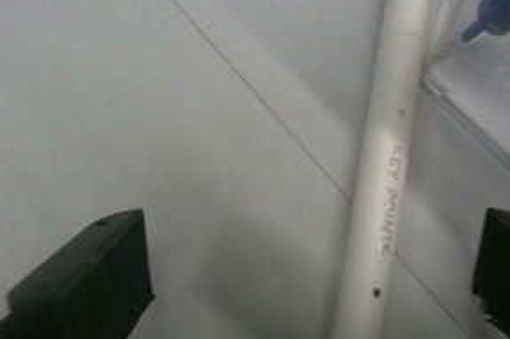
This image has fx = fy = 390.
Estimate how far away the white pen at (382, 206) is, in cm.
10.8
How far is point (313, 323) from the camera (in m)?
0.105
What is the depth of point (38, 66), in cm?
13.3
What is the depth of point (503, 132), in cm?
10.8
